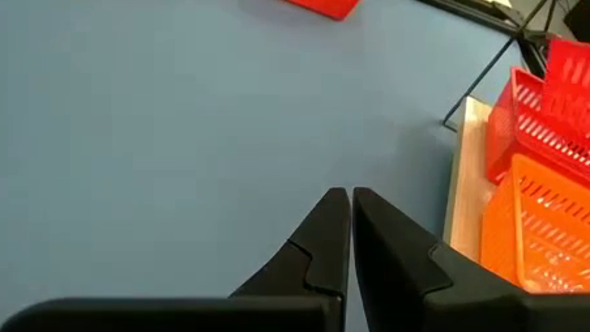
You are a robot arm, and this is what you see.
Point (341,230) appears at a camera distance of eight centimetres.
From the lens, point (500,16) is about sixty-five centimetres away.
Point (500,16) lies at a distance from point (341,230) of about seventy centimetres.
The distance from point (283,81) to point (68,51) is nineteen centimetres.
Looking through the camera, point (68,51) is about thirty-six centimetres away.
Of point (435,272) and point (208,75), the one in front from the camera's view is point (435,272).
Measured from the camera, point (283,81) is forty-two centimetres away.
